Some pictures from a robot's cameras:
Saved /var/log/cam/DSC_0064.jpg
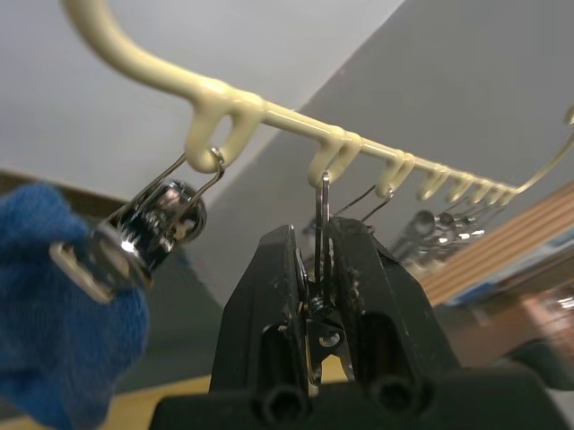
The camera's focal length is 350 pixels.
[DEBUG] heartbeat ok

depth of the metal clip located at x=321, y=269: 3.7 inches
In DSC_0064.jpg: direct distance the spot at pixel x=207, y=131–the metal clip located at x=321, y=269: 1.9 inches
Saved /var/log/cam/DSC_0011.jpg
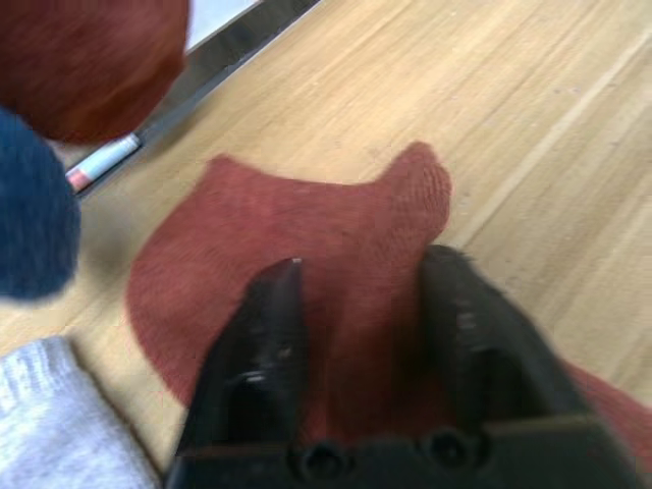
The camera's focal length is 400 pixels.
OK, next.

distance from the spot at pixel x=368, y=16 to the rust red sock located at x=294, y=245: 5.1 inches
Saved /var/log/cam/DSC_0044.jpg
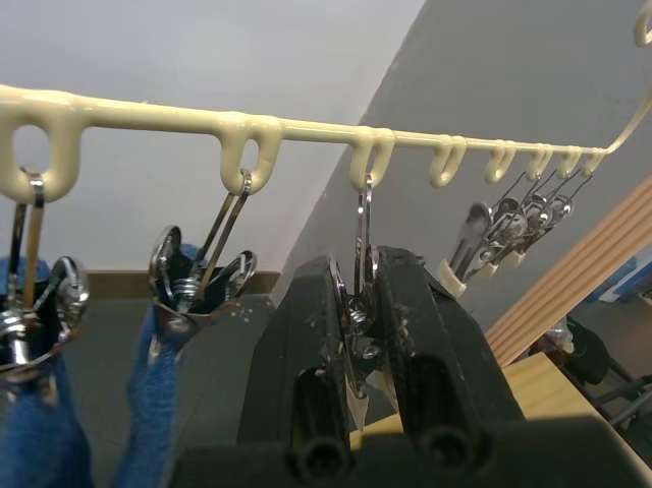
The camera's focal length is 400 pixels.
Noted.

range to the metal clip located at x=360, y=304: 3.7 inches
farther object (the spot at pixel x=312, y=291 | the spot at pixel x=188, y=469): The spot at pixel x=312, y=291
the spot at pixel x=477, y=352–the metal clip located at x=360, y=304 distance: 1.3 inches
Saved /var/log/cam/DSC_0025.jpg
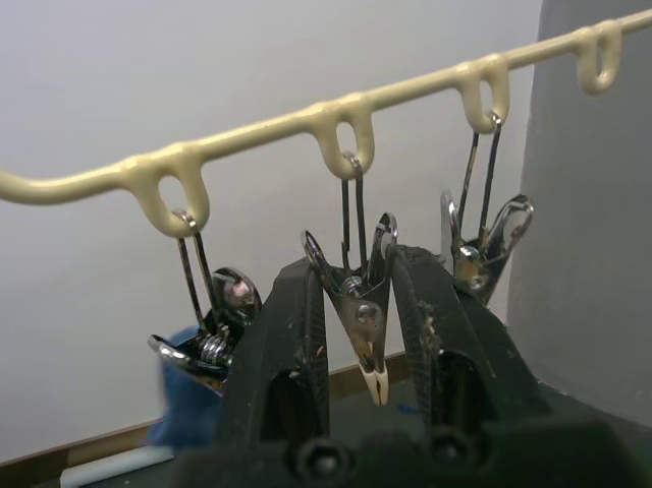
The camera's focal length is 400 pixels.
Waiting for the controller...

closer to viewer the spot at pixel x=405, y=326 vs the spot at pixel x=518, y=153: The spot at pixel x=405, y=326
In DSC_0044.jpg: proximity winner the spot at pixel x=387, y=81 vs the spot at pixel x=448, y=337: The spot at pixel x=448, y=337
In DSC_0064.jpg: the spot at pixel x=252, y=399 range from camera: 2.1 inches
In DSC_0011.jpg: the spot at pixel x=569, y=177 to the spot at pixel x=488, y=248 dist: 1.5 inches
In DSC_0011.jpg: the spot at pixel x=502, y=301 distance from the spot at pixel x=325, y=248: 1.9 inches
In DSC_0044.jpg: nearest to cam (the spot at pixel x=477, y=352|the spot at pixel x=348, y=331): The spot at pixel x=477, y=352
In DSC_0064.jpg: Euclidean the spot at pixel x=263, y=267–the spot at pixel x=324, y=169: 1.7 inches
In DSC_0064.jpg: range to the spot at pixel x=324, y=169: 4.4 inches
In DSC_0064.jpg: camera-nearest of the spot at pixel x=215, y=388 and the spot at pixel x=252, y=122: The spot at pixel x=215, y=388
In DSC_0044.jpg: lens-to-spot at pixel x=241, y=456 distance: 2.1 inches
